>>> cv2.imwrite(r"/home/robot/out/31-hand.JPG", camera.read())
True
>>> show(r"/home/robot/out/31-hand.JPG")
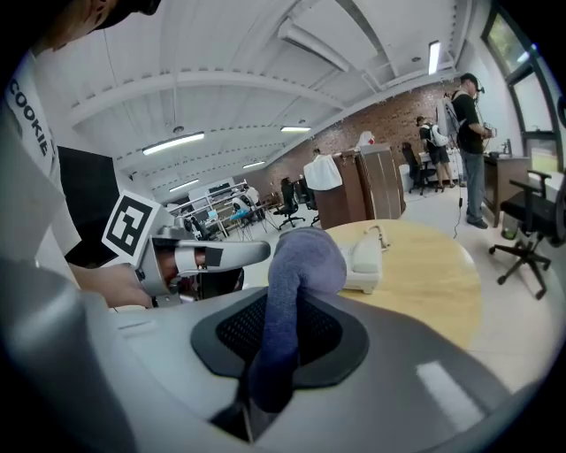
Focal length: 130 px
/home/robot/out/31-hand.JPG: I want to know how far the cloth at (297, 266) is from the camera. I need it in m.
It's about 0.099 meters away.
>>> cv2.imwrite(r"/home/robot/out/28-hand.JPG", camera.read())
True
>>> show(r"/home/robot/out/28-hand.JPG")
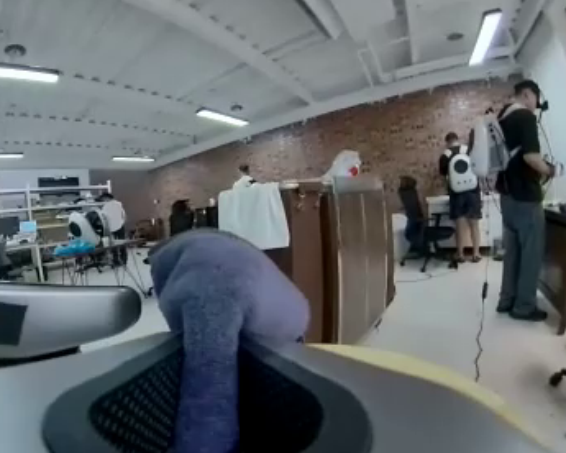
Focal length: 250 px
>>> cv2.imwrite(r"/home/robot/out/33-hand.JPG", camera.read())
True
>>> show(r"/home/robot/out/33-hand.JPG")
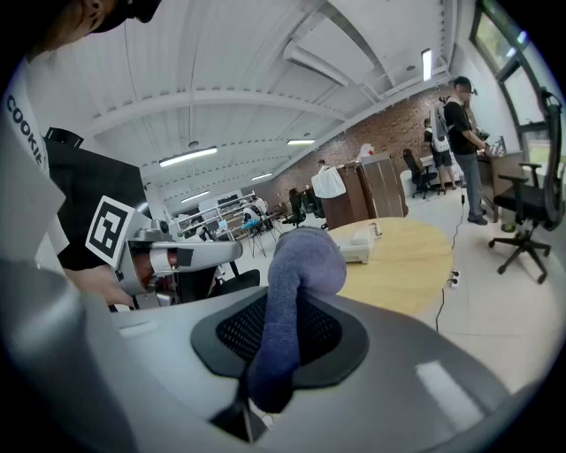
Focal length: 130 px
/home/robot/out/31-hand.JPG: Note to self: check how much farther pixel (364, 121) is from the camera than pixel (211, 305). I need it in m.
Approximately 2.883 meters.
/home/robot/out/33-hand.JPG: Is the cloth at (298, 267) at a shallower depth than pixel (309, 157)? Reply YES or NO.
YES
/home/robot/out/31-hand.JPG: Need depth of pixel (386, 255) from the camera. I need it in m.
It's roughly 0.298 meters from the lens.
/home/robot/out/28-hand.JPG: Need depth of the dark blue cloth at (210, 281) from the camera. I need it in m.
Roughly 0.100 meters from the viewpoint.
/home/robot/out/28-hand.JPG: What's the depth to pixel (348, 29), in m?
Maybe 2.060 meters.
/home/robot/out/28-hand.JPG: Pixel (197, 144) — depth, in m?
I'd say 4.936 meters.
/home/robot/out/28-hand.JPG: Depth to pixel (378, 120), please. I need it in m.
The camera is 3.855 meters from pixel (378, 120).
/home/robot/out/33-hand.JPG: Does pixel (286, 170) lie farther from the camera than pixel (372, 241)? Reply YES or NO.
YES
